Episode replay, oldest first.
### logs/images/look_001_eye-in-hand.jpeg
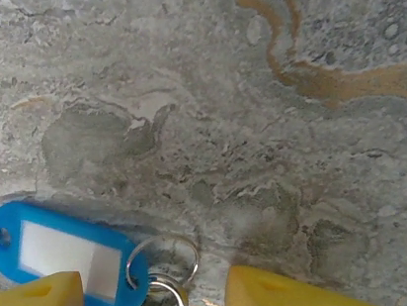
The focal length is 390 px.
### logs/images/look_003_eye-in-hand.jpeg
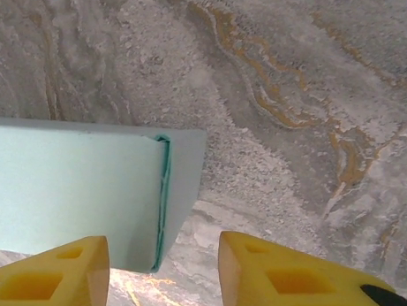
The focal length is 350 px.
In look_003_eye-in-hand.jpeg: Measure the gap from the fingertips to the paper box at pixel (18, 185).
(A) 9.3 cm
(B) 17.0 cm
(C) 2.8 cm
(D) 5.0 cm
(D)
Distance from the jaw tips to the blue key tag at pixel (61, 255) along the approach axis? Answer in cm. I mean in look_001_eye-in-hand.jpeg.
0.9 cm
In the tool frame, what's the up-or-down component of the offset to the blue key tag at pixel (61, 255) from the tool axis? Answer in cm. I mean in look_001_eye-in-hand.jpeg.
up by 0.2 cm
